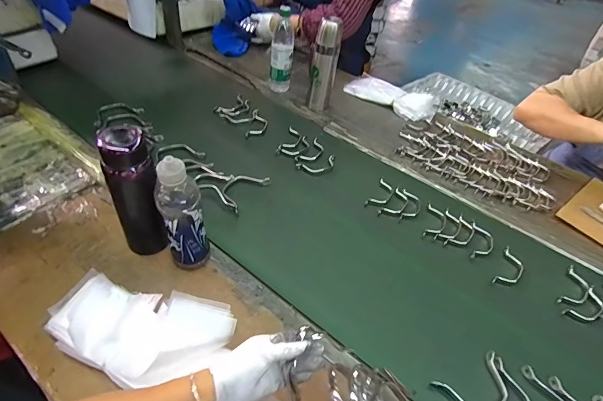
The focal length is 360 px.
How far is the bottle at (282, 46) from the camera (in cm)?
107.8
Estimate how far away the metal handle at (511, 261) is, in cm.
72.3
